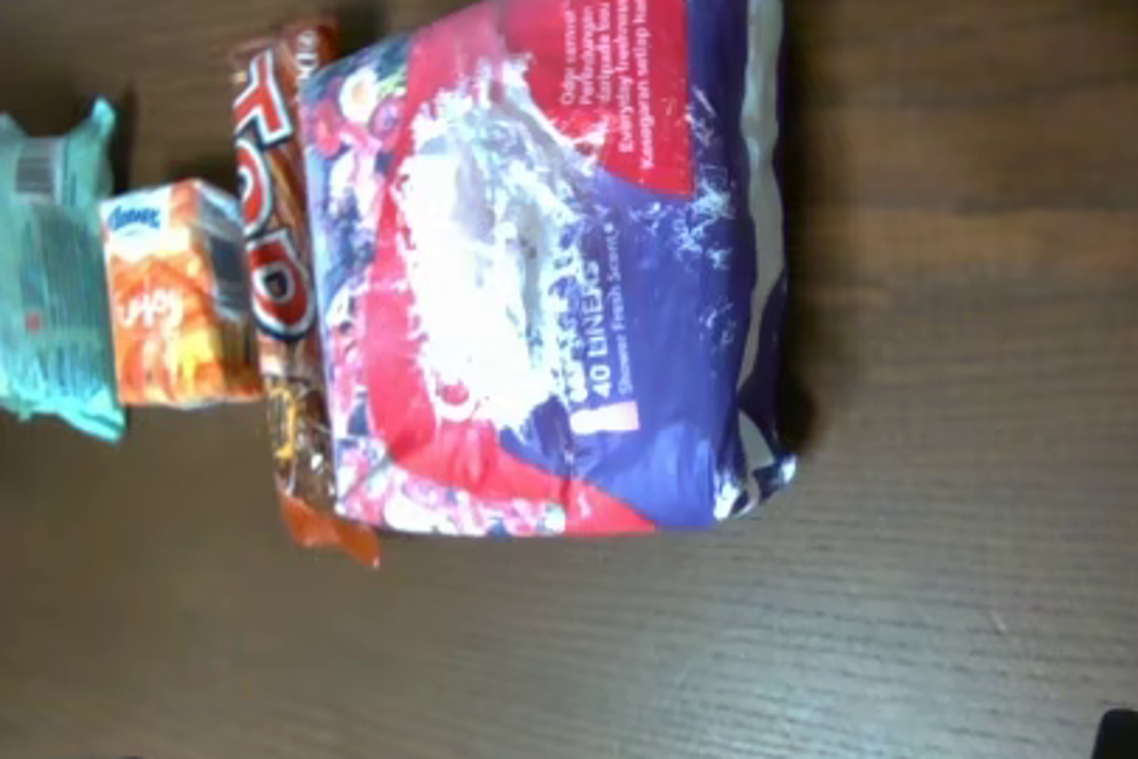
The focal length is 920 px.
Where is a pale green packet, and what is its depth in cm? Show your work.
Location: (21, 186)
Endpoints: (16, 124), (24, 416)
Size in the image = √((24 - 16)² + (416 - 124)²) = 292 px
Real size ≈ 11.0 cm
Depth = focal length × real size / size in the image = 920 × 11.0 / 292 = 34.7 cm
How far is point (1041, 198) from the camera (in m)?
0.209
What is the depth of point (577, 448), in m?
0.208
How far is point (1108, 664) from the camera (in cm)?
21.1
